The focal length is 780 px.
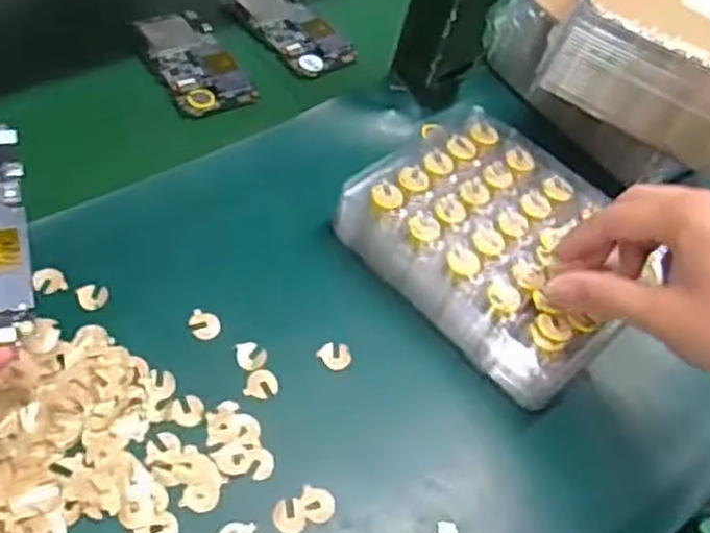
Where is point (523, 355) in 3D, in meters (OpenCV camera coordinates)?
(0.095, 0.049, 0.459)

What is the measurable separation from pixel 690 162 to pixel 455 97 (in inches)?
7.30

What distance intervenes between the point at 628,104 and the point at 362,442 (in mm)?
289

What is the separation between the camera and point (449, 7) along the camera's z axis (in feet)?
1.79

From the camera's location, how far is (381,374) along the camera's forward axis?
0.47 metres

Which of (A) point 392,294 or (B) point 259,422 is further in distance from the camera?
(A) point 392,294

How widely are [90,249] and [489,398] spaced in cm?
26.1

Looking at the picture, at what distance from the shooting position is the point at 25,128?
0.52 m

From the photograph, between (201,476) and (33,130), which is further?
(33,130)

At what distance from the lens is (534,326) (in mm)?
461

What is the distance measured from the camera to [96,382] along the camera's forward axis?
41.9cm

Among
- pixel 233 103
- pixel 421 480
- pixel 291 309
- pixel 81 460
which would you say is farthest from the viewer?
pixel 233 103

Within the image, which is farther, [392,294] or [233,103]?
[233,103]

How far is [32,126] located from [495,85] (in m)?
0.38

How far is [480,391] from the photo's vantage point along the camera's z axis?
48.5 centimetres

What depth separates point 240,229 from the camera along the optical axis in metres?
0.51

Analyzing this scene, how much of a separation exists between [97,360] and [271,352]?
0.328 ft

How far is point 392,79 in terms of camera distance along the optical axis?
0.61 meters

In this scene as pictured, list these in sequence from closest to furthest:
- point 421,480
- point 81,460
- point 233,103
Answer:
point 81,460 < point 421,480 < point 233,103

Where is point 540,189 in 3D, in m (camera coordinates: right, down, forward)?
(0.122, -0.052, 0.533)

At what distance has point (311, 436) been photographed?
1.434 ft

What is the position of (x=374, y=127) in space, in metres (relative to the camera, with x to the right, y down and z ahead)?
(0.014, -0.106, 0.595)

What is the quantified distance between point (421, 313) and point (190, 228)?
15.8cm
